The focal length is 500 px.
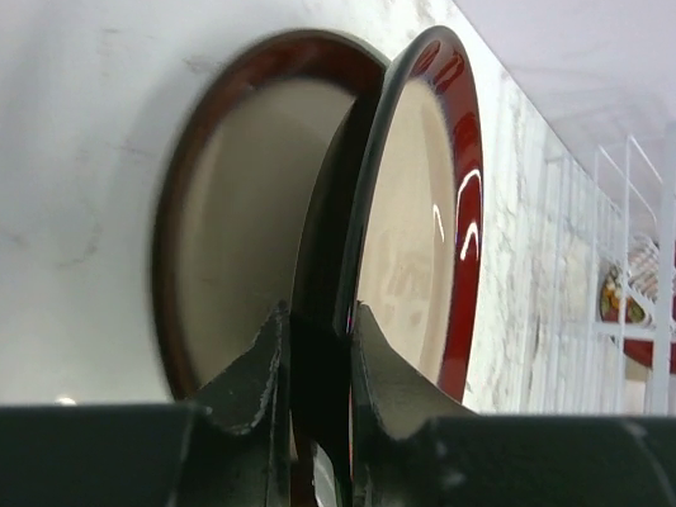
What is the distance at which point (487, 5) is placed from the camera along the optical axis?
36.4 cm

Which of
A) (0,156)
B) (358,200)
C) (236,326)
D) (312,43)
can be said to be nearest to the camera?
(358,200)

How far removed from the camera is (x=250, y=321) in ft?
0.732

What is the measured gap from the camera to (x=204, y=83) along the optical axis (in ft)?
0.699

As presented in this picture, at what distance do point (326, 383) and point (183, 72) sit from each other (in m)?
0.151

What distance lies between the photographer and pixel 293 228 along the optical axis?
9.53 inches

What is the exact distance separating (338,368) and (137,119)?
0.134m

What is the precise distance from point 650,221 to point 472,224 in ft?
1.789

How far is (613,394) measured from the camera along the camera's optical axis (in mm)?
694

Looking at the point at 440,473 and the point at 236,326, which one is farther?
the point at 236,326

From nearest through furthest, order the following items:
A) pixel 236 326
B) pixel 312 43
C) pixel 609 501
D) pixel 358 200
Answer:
pixel 609 501, pixel 358 200, pixel 236 326, pixel 312 43

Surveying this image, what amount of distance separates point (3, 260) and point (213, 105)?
0.102 meters

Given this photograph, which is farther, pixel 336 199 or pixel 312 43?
pixel 312 43

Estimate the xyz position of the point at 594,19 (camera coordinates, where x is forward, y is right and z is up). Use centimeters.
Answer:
(35.9, 18.5, 16.9)

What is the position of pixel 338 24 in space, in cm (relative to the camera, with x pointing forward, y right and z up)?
(27.5, 0.0, 12.7)

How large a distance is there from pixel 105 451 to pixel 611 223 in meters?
0.759

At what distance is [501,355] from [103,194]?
357 millimetres

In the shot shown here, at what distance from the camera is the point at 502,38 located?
397mm

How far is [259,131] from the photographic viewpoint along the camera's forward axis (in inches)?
9.01

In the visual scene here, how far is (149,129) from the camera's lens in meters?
0.195

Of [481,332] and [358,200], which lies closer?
[358,200]

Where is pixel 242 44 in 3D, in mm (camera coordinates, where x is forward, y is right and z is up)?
(227, -44, 96)

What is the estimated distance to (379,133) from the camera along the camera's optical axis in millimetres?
135
